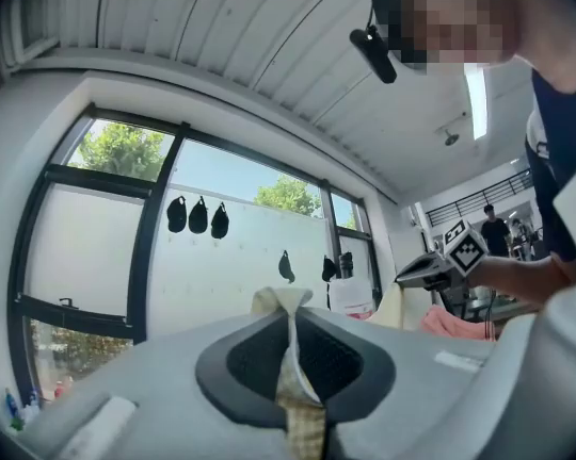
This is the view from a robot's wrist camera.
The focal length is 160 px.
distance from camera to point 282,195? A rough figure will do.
1.6 m

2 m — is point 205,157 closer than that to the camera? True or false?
true

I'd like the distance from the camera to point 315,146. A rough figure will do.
1.6 m

